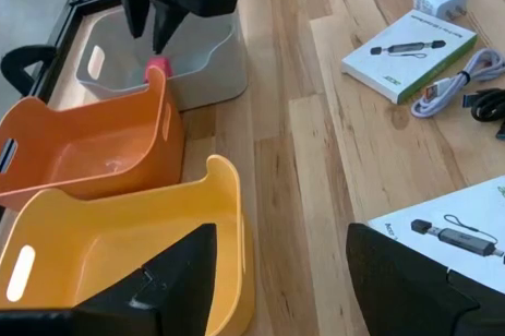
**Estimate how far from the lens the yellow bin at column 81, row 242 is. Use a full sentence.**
The depth of the yellow bin is 35.0 centimetres.

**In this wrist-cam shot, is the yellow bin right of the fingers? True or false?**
False

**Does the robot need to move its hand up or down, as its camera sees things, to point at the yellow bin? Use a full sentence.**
As shown by the wrist cam, the gripper reaches the yellow bin in aim by moving down.

